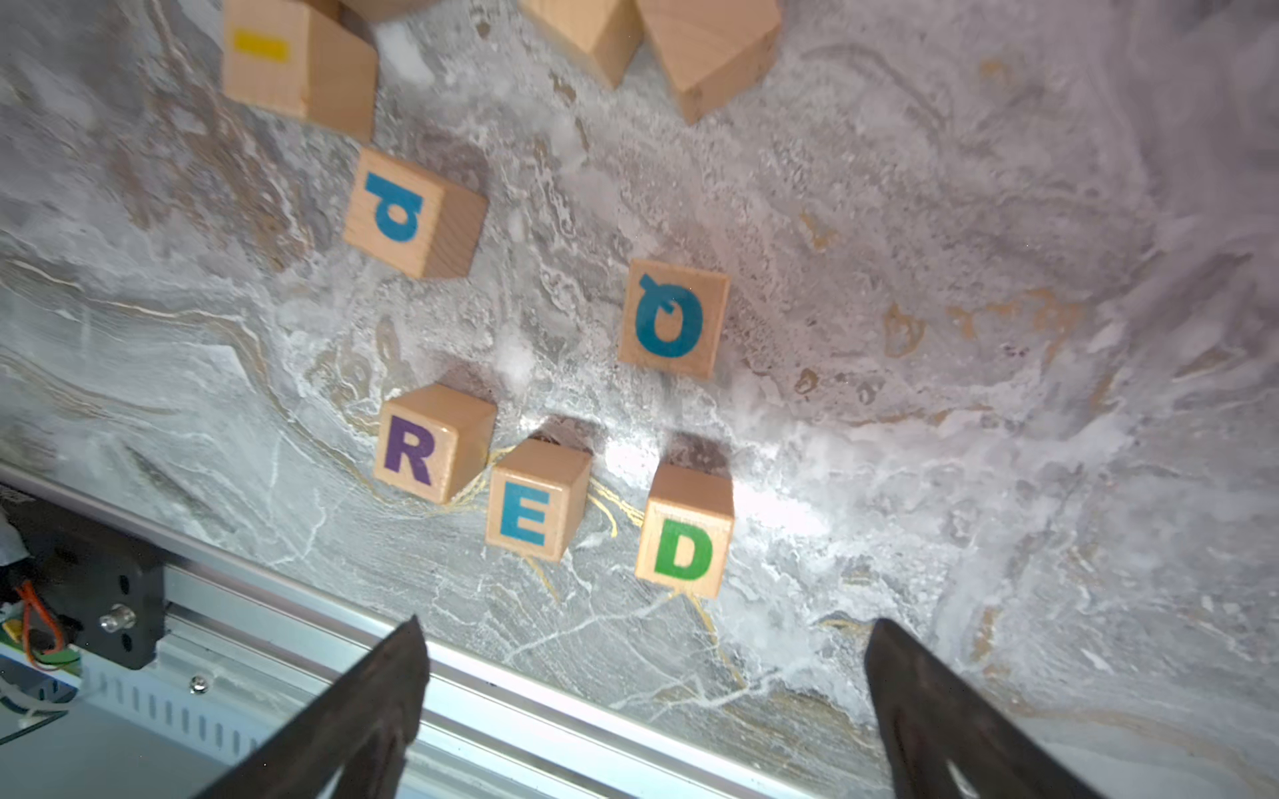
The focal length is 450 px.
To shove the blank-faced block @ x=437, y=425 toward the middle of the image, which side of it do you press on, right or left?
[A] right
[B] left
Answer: [B]
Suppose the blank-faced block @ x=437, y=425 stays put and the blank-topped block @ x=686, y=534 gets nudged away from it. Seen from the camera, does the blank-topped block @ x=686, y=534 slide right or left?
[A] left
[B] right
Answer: [B]
